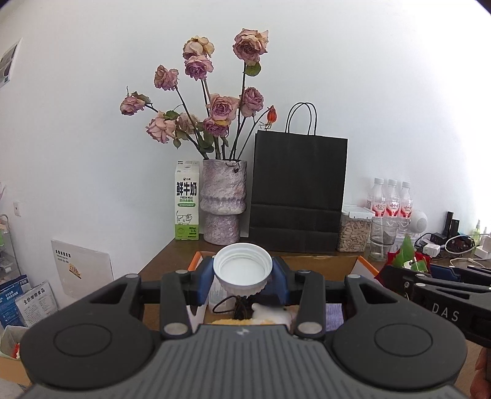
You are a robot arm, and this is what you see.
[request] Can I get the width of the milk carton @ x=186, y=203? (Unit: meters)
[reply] Somewhere near 0.070 meters.
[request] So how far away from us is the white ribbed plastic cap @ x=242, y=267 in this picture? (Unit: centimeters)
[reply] 13.9 centimeters, roughly.
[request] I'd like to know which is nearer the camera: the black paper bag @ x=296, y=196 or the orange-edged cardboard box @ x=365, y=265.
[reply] It looks like the orange-edged cardboard box is nearer.
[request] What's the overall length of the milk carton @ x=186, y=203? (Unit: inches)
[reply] About 9.3 inches.
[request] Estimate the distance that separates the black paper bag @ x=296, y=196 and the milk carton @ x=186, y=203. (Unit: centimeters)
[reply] I get 31.3 centimeters.
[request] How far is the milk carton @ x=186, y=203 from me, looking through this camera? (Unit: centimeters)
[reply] About 65.7 centimeters from the camera.
